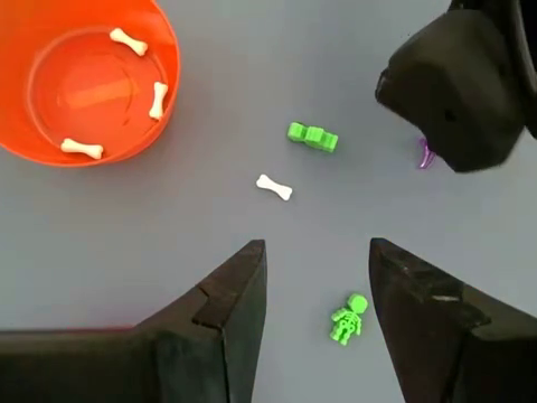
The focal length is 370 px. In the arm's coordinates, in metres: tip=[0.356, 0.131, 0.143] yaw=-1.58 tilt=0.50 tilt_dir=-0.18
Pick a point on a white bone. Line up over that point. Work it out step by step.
White bone: at (265, 184)
Going straight down, the gripper lands at: (278, 254)
Offset right in the image ≈ -0.009 m
Offset up in the image ≈ 0.049 m
Image right, in the arm's axes = (cos(yaw), sin(yaw)) = (cos(-1.58), sin(-1.58)) = (-0.009, -1.000)
Image up, in the arm's axes = (-sin(yaw), cos(yaw)) = (1.000, -0.009)
Move = offset right × image right + offset up × image up = -0.009 × (-0.009, -1.000) + 0.049 × (1.000, -0.009) = (0.049, 0.009) m
New position = tip + move = (0.356, 0.131) + (0.049, 0.009) = (0.405, 0.140) m
Length of the move = √(0.049² + 0.009²) = 0.050 m
Lined up already (within 0.02 m)? 0.050 ≥ 0.02, so no
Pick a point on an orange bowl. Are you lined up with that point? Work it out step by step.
Orange bowl: at (56, 83)
Going straight down, the gripper lands at: (278, 254)
Offset right in the image ≈ -0.150 m
Offset up in the image ≈ 0.113 m
Image right, in the arm's axes = (cos(yaw), sin(yaw)) = (cos(-1.58), sin(-1.58)) = (-0.009, -1.000)
Image up, in the arm's axes = (-sin(yaw), cos(yaw)) = (1.000, -0.009)
Move = offset right × image right + offset up × image up = -0.150 × (-0.009, -1.000) + 0.113 × (1.000, -0.009) = (0.114, 0.149) m
New position = tip + move = (0.356, 0.131) + (0.114, 0.149) = (0.470, 0.280) m
Length of the move = √(0.114² + 0.149²) = 0.188 m
Lined up (within 0.02 m)? 0.188 ≥ 0.02, so no
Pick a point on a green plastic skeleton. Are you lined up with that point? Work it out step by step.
Green plastic skeleton: at (347, 318)
Going straight down, the gripper lands at: (278, 254)
Offset right in the image ≈ 0.045 m
Offset up in the image ≈ -0.043 m
Image right, in the arm's axes = (cos(yaw), sin(yaw)) = (cos(-1.58), sin(-1.58)) = (-0.009, -1.000)
Image up, in the arm's axes = (-sin(yaw), cos(yaw)) = (1.000, -0.009)
Move = offset right × image right + offset up × image up = 0.045 × (-0.009, -1.000) + (-0.043) × (1.000, -0.009) = (-0.043, -0.045) m
New position = tip + move = (0.356, 0.131) + (-0.043, -0.045) = (0.313, 0.086) m
Length of the move = √((-0.043)² + (-0.045)²) = 0.062 m
Lined up (within 0.02 m)? 0.062 ≥ 0.02, so no
